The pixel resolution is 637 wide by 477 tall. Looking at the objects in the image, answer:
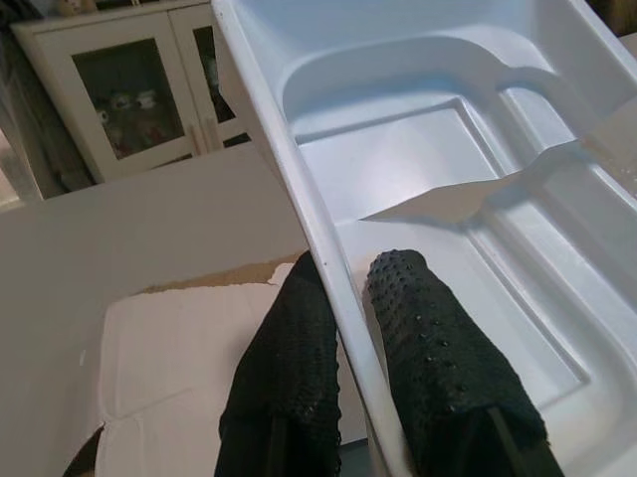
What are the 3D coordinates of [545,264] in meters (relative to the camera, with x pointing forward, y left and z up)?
(0.132, -0.075, -0.009)

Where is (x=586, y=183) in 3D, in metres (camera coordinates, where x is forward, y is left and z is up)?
(0.142, -0.096, 0.020)

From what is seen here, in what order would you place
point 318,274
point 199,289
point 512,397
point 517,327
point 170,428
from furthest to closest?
point 199,289 > point 170,428 > point 517,327 > point 318,274 > point 512,397

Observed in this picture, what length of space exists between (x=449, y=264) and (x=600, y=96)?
0.288 ft

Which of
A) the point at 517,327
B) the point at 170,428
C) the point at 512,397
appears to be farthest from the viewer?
the point at 170,428

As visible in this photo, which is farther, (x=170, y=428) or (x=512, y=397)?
(x=170, y=428)

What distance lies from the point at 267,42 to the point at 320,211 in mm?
70

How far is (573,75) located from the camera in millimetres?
151

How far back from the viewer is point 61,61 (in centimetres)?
92.3

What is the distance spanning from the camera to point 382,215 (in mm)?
129

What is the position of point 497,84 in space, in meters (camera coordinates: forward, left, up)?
(0.157, -0.070, 0.061)

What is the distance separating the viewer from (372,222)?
0.416 feet

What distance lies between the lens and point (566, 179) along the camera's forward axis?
0.474 feet

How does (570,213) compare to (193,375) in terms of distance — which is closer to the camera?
(570,213)

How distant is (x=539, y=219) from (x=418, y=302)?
0.097 m

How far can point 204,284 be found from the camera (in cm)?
28.6

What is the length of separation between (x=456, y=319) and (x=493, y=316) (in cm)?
6.5

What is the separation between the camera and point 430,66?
0.148 meters

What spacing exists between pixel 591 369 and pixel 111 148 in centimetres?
120.2

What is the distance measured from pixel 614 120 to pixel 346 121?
3.78 inches

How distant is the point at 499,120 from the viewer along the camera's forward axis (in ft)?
0.501

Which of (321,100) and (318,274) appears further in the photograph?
(321,100)

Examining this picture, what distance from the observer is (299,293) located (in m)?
0.073
